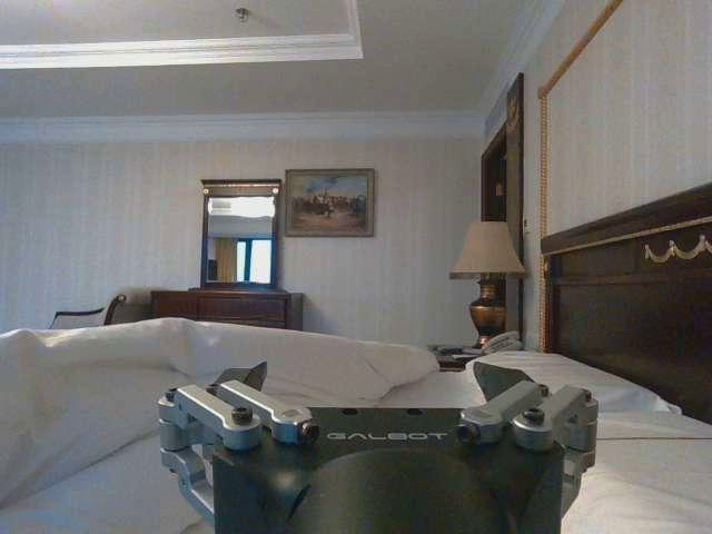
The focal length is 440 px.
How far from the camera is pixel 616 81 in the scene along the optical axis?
4.814 ft

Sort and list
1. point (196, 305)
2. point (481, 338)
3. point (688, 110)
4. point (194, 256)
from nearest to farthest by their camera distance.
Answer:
1. point (688, 110)
2. point (481, 338)
3. point (196, 305)
4. point (194, 256)

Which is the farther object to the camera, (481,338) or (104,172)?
(104,172)

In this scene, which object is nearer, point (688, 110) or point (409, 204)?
point (688, 110)

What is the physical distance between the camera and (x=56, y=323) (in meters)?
3.796

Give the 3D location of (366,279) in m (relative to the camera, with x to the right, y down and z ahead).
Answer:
(0.132, 0.085, 3.723)

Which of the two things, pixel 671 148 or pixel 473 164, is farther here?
pixel 473 164

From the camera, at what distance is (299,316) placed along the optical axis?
3646mm

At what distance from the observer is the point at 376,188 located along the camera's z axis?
3.751 m

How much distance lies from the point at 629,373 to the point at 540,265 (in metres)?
0.929

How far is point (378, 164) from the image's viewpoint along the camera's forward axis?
3758mm

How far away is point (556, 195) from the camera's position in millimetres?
1985

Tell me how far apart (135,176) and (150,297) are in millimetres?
1249

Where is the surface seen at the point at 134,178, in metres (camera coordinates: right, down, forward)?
(-1.969, -0.829, 3.942)

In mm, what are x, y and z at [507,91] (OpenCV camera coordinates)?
(1034, -1175, 2865)

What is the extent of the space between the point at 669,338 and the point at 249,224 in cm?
324.4

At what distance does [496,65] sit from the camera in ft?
9.608

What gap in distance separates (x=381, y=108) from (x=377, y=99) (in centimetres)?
17.1

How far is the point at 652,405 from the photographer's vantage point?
3.513 feet

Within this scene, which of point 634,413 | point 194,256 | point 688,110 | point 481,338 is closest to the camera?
point 634,413

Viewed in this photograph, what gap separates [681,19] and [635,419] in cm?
105.6

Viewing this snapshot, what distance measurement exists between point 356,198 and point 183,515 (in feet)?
10.828

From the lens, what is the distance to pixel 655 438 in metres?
0.740
